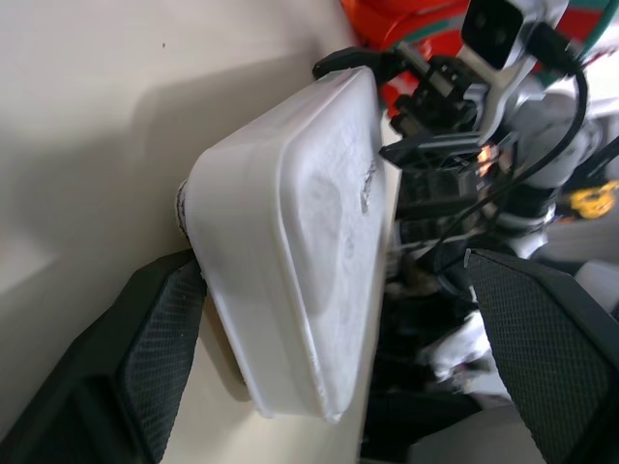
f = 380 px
Q: Give me the range from the camera to pixel (485, 263).
A: about 9.2 cm
Q: Give me the range from the camera to pixel (94, 143).
A: about 7.8 cm
Q: Give me the range from the camera to pixel (140, 151).
A: about 8.8 cm
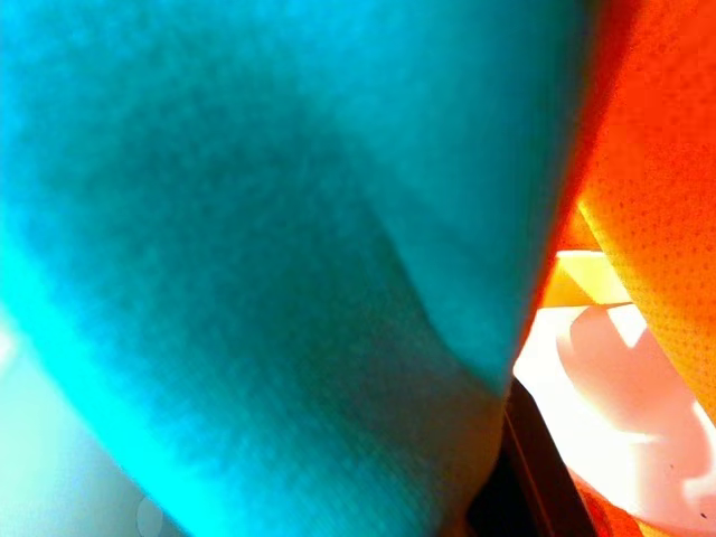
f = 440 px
Q: Give me the range from the camera to pixel (272, 135).
A: about 4.8 cm
Q: Give me the range from the camera to pixel (545, 160).
A: about 5.4 cm
Q: Give me the range from the camera to pixel (531, 68).
A: about 4.8 cm
